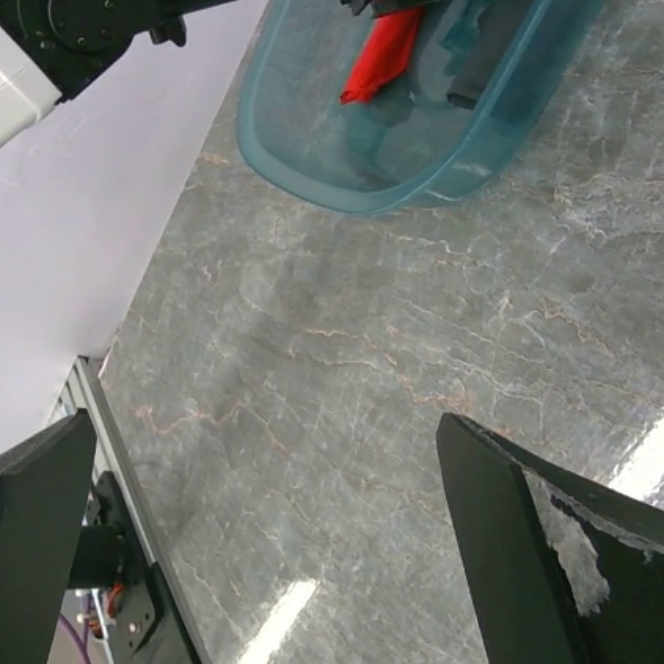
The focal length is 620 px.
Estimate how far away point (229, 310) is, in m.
0.58
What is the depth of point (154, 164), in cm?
75.3
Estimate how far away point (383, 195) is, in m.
0.34
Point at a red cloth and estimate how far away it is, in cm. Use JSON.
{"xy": [382, 60], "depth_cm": 44.5}
